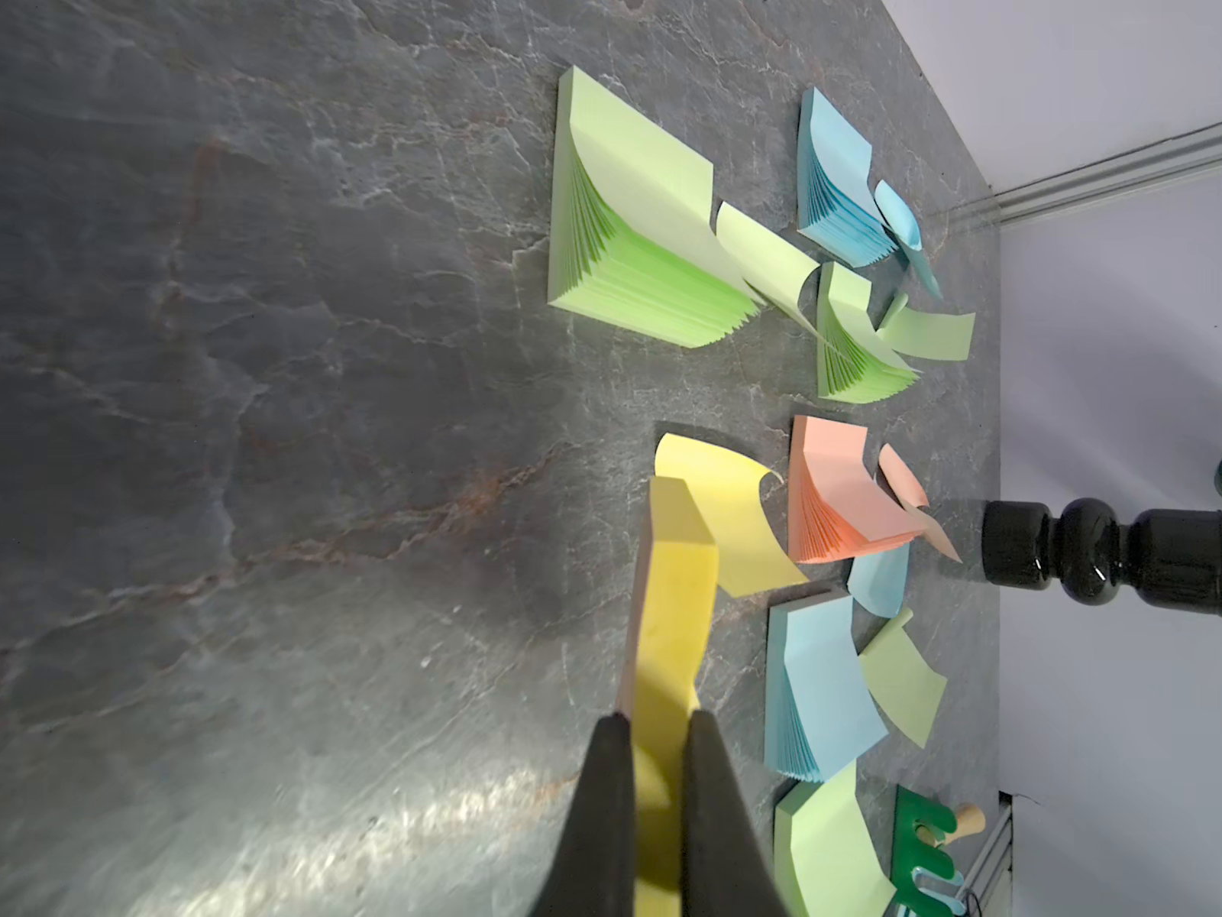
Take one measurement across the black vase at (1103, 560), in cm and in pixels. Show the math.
Real span ≈ 9.0 cm
Edges: (1100, 603), (1108, 506)
Span in pixels = sqrt((1108 - 1100)^2 + (603 - 506)^2) = 97 px
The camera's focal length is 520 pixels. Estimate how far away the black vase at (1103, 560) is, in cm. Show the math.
Depth = focal length * real span / span in pixels = 520 * 9.0 / 97 = 48.2 cm
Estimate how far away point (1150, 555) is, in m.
0.477
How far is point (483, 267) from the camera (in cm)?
16.2
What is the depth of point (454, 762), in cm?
15.3
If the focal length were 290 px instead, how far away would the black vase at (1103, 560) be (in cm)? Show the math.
Depth = focal length * real span / span in pixels = 290 * 9.0 / 97 = 26.9 cm
